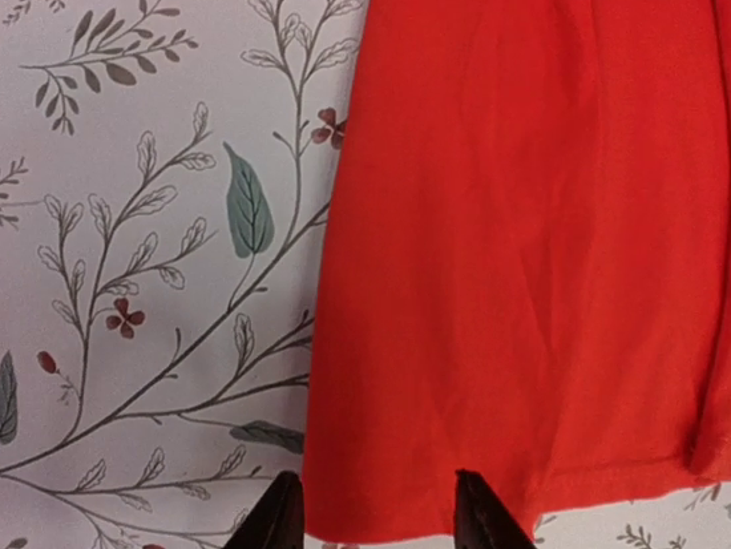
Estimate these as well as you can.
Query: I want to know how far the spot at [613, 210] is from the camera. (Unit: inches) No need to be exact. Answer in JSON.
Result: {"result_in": 6}
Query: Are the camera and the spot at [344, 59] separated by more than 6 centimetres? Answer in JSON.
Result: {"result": true}
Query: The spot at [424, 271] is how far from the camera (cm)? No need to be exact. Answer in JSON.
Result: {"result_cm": 14}
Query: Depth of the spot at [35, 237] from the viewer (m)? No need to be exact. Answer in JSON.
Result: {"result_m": 0.12}
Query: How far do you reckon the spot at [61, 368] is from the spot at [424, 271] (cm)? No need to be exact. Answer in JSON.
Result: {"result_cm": 12}
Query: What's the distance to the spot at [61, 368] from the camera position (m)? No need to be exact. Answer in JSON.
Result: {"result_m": 0.12}
